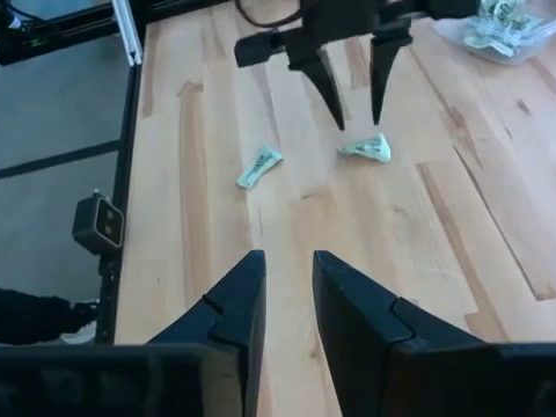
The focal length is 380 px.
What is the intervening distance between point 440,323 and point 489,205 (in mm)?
332

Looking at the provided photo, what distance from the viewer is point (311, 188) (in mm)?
399

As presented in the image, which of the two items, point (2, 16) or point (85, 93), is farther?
point (85, 93)

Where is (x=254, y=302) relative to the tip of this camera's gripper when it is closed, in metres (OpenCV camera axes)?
(-0.010, 0.001, -0.035)

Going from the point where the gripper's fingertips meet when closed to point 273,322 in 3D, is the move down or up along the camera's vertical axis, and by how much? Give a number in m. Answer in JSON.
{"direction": "down", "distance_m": 0.082}

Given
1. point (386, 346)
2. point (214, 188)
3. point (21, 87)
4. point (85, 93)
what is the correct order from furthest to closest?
point (21, 87) → point (85, 93) → point (214, 188) → point (386, 346)

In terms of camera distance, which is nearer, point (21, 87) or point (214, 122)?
point (214, 122)

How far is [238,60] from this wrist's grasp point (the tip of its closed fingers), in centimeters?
25.5

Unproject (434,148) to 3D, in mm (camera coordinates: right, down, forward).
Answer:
(163, -62, 398)

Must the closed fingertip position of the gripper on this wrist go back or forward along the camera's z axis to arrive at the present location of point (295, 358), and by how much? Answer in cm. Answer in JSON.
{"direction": "forward", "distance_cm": 20.2}

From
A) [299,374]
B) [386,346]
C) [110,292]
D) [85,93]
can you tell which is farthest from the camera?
[85,93]

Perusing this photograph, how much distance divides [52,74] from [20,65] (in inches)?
13.64

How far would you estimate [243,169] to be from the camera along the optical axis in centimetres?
42.7

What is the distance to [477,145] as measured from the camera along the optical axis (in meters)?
0.391

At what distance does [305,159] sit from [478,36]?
25.6 cm

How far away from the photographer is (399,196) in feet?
1.234

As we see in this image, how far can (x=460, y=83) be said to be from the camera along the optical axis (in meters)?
0.439

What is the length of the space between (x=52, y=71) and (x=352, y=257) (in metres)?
2.498

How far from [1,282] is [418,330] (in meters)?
1.783

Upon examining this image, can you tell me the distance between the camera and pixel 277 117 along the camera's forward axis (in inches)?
18.19

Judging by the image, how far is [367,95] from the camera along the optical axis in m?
0.456

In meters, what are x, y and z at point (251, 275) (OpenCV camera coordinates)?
(-0.006, 0.015, 0.087)

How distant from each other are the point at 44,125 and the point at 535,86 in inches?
84.99

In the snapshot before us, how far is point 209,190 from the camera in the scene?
16.57 inches

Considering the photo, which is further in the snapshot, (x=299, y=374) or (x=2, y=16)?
(x=2, y=16)

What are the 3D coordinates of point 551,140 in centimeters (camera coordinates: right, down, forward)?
(27.0, -6.7, 38.0)

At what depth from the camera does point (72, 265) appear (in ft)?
4.642
